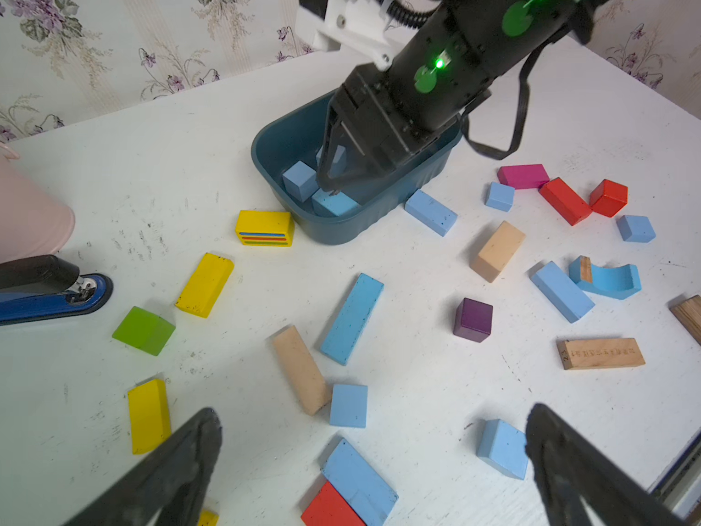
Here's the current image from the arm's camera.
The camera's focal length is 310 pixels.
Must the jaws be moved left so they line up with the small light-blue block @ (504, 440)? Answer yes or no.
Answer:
no
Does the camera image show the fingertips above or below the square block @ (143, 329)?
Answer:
below
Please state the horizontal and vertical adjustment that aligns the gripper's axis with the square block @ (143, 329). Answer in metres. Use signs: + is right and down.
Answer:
[-0.211, 0.103]
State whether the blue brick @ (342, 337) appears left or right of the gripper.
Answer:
left
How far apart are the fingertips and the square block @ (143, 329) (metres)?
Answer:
0.282
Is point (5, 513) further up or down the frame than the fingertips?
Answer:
down
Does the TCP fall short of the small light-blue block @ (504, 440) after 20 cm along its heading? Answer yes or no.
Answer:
no
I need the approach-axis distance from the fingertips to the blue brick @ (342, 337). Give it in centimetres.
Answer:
16.9
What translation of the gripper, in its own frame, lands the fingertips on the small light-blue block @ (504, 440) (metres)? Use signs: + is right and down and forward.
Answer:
[0.105, 0.157, 0.094]
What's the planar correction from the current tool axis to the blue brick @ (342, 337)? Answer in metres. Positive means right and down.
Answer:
[-0.032, 0.122]
